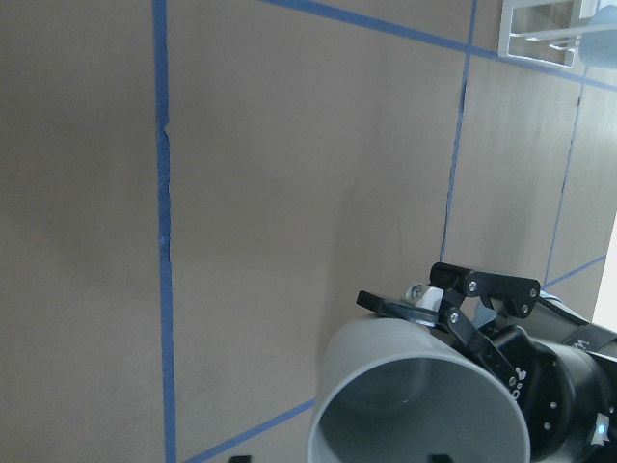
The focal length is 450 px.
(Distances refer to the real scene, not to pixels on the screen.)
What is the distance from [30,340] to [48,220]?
0.272ft

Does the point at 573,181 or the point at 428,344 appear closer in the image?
the point at 428,344

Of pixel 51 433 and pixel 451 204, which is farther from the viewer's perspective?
pixel 451 204

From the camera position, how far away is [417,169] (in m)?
0.546

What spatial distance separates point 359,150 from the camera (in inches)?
18.57

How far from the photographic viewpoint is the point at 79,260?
31.1 cm

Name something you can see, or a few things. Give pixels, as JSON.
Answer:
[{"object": "cup", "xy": [419, 406]}]

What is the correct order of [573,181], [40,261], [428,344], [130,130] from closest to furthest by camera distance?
[428,344] < [40,261] < [130,130] < [573,181]

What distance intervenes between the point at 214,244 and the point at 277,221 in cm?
6.7

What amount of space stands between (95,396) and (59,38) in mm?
252

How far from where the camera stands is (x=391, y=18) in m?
0.464

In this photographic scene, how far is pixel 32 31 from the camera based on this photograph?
0.873 ft

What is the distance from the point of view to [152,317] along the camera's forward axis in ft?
1.166

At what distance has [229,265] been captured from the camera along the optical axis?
1.292 ft

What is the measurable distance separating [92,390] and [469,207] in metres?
0.526

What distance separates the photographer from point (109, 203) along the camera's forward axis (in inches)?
12.43

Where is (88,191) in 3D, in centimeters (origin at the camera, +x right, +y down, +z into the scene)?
(-15.0, -2.9, 30.5)

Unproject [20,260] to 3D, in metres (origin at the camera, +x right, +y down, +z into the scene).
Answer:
(-0.185, 0.017, 0.287)
